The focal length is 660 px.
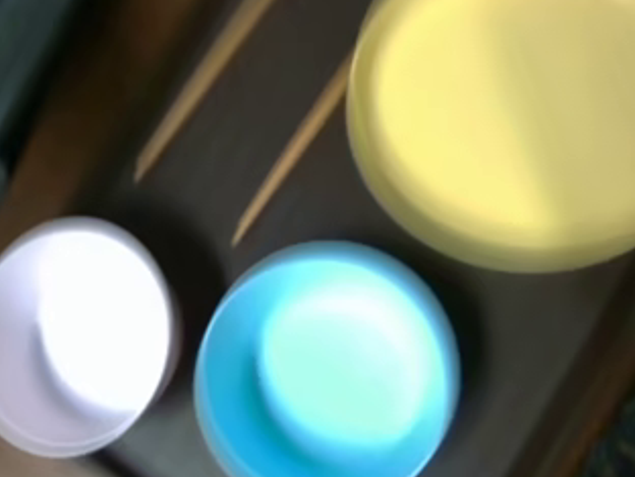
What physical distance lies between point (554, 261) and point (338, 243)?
0.359 feet

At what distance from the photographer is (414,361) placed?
34.3cm

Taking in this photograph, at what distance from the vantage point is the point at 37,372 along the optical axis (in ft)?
1.22

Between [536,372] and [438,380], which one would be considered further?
[536,372]

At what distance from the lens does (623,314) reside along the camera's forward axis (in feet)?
1.11

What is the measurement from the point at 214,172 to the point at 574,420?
0.23m

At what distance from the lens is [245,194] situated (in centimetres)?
38.6

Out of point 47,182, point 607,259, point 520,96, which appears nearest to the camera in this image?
point 607,259

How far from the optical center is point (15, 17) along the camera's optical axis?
37.4 centimetres

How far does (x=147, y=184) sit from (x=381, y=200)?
142 millimetres

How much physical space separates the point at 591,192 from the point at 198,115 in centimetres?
22.3

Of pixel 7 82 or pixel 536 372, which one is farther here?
pixel 7 82

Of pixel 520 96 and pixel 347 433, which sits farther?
pixel 520 96

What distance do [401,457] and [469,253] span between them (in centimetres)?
10.9

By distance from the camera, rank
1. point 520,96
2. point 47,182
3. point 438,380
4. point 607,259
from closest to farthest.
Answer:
point 438,380
point 607,259
point 520,96
point 47,182

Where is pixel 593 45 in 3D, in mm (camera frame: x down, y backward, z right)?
(-101, -369, 144)

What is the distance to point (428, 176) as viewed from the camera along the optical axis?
14.53 inches

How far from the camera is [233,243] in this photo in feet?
1.25

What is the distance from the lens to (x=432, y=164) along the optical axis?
0.37 metres

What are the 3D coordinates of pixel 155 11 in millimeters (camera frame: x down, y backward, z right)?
(-147, -423, -105)

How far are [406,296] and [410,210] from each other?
0.212 feet

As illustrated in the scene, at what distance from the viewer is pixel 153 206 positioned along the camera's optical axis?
1.291 feet

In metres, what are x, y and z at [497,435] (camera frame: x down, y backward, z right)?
(0.098, -0.337, 0.088)
